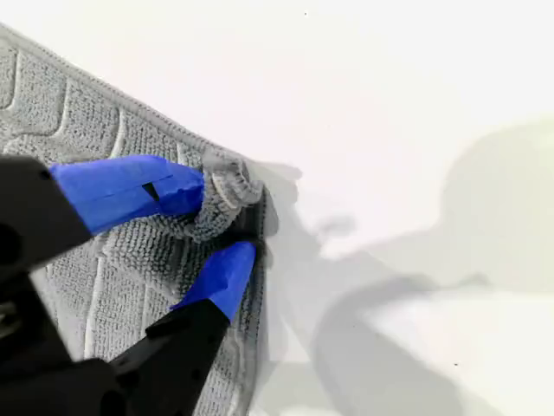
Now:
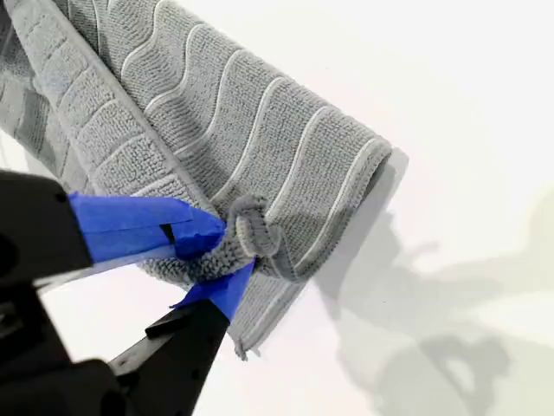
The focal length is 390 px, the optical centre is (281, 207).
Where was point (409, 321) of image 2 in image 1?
out of view
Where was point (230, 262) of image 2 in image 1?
moved
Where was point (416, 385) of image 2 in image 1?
out of view
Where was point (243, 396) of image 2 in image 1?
out of view
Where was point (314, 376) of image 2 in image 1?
out of view
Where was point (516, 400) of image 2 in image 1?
out of view
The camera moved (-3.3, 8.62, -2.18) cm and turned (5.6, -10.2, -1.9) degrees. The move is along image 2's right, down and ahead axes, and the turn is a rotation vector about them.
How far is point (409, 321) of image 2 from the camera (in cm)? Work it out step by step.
In image 1: out of view, so can't triangulate
Depth ~ 18.5 cm
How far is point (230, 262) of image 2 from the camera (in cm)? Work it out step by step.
In image 1: it moved, so can't triangulate
Depth ~ 12.2 cm
